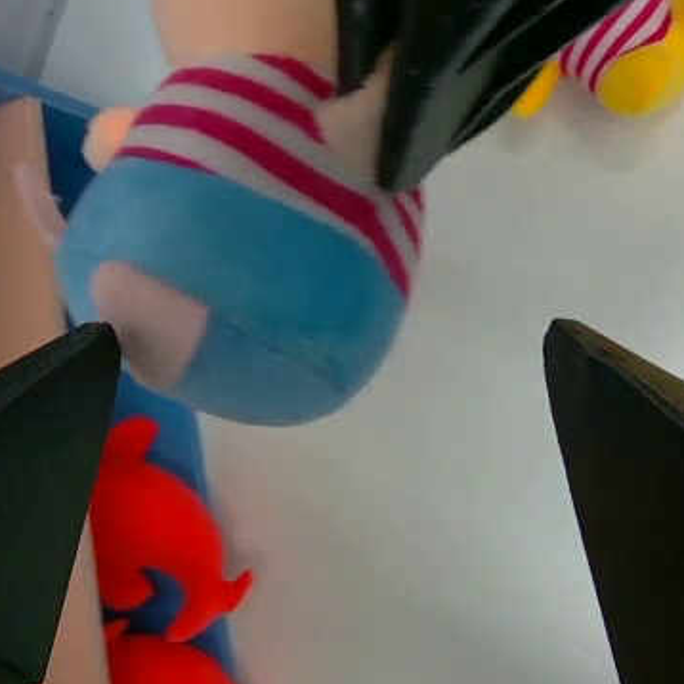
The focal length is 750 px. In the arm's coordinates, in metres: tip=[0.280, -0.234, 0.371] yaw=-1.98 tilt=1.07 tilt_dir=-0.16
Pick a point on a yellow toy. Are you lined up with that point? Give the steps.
Yellow toy: at (642, 54)
Where the gripper would land if lowered straight down: (327, 341)
Offset right in the picture ≈ 0.057 m
Offset up in the picture ≈ 0.157 m
Picture right, in the arm's axes = (cos(yaw), sin(yaw)) = (cos(-1.98), sin(-1.98)) = (-0.398, -0.917)
Picture up, in the arm's axes = (-sin(yaw), cos(yaw)) = (0.917, -0.398)
Move = offset right × picture right + offset up × picture up = 0.057 × (-0.398, -0.917) + 0.157 × (0.917, -0.398) = (0.121, -0.115) m
Target = tip + move = (0.280, -0.234) + (0.121, -0.115) = (0.401, -0.349) m
Distance to move = √(0.121² + (-0.115)²) = 0.167 m
Lined up (within 0.02 m)? 0.167 ≥ 0.02, so no
